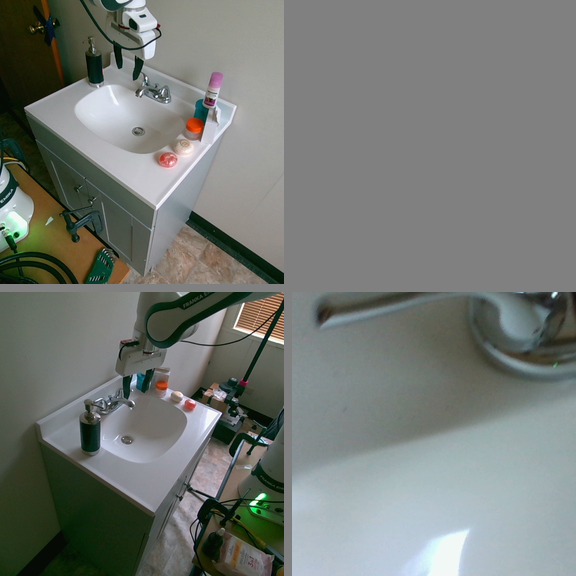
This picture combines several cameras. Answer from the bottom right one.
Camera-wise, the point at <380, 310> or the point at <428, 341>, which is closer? The point at <380, 310>.
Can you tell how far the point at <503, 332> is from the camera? 0.271 m.
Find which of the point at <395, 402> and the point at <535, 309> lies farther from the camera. The point at <395, 402>.
